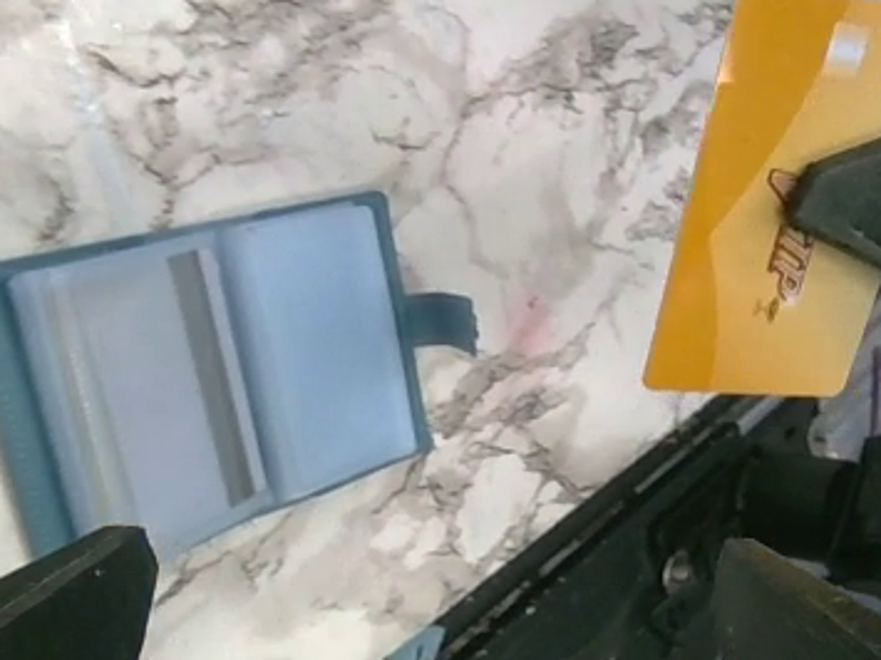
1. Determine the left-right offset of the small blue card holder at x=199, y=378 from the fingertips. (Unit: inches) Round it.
Left 3 inches.
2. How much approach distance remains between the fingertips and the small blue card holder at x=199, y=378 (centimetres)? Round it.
14 centimetres.
